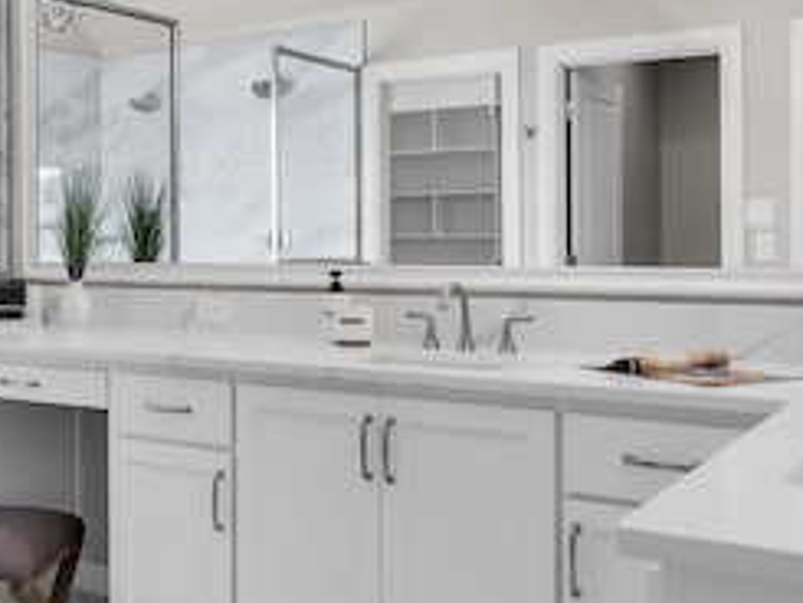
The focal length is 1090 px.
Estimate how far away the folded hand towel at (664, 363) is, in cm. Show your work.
Edges: (599, 369), (731, 360)
Physical size ≈ 25.8 cm
Size in the image = sqrt((731 - 599)^2 + (369 - 360)^2) = 132 px
Depth = focal length * physical size / size in the image = 1090 * 25.8 / 132 = 213.0 cm
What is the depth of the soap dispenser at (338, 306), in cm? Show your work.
Edges: (338, 268), (341, 346)
Physical size ≈ 20.3 cm
Size in the image = sqrt((341 - 338)^2 + (346 - 268)^2) = 78 px
Depth = focal length * physical size / size in the image = 1090 * 20.3 / 78 = 283.7 cm
